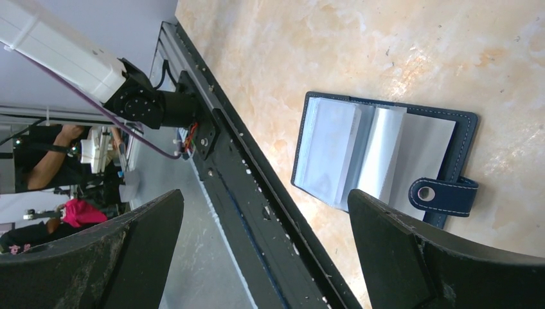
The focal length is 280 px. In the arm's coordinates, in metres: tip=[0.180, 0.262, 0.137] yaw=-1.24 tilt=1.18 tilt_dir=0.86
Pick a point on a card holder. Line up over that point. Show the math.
Card holder: at (441, 196)
Where the gripper would land: (374, 187)
Gap right in the picture ≈ 0.051 m
Gap up in the picture ≈ -0.003 m
Picture right, in the arm's axes = (cos(yaw), sin(yaw)) = (cos(-1.24), sin(-1.24)) = (0.325, -0.946)
Picture up, in the arm's axes = (-sin(yaw), cos(yaw)) = (0.946, 0.325)
Move = gap right × picture right + gap up × picture up = 0.051 × (0.325, -0.946) + (-0.003) × (0.946, 0.325) = (0.014, -0.049) m
Goal = tip + move = (0.180, 0.262) + (0.014, -0.049) = (0.194, 0.213) m
Distance to move = √(0.014² + (-0.049)²) = 0.051 m
Lined up to begin with (within 0.02 m)? 0.051 ≥ 0.02, so no
